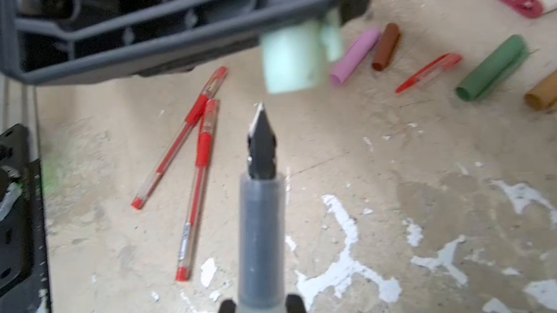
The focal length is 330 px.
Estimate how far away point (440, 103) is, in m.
0.235
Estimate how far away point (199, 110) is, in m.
0.307
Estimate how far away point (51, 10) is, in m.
0.077
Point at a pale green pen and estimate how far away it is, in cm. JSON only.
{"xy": [258, 227], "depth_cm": 7.0}
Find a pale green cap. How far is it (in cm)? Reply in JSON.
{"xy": [290, 65], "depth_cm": 6.5}
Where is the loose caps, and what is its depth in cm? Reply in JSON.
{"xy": [492, 67], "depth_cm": 22.3}
